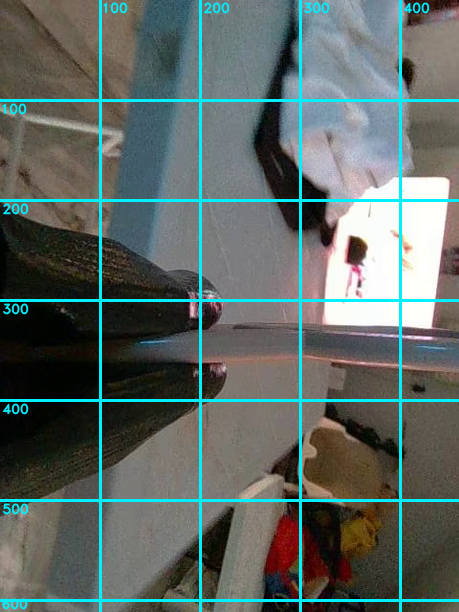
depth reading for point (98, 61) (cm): 106.7
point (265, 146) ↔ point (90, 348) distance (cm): 32.7
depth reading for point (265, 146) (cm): 35.3
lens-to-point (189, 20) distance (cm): 25.0
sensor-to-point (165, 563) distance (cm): 31.8
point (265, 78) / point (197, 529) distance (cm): 42.5
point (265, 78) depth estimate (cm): 35.2
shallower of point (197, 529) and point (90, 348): point (90, 348)
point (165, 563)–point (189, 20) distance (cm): 40.5
